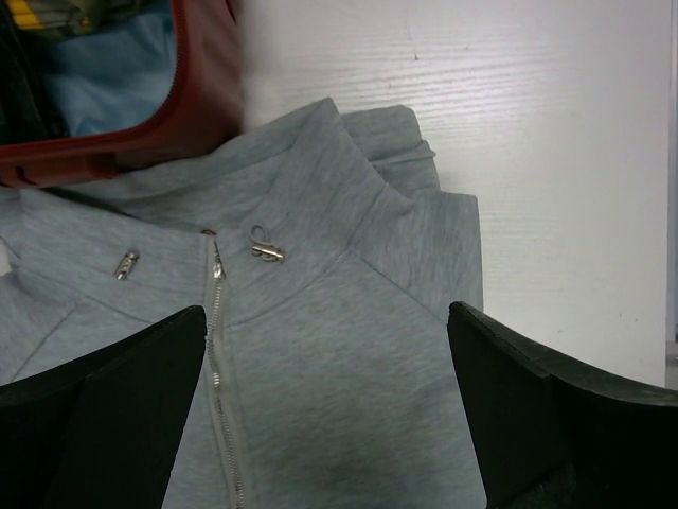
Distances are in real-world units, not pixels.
How much distance lies between the spot at pixel <226, 319> and the spot at pixel <533, 53>, point to point? -> 29.0cm
What distance separates the spot at pixel <138, 223> from the camera? -> 30.5cm
how far away is the spot at pixel <417, 33> from the camera in this shot -> 30.5cm
Guess how far the spot at pixel <139, 325> is from the lens. -> 30.0cm
From the camera, how far is the spot at pixel <533, 53>? -> 29.8cm
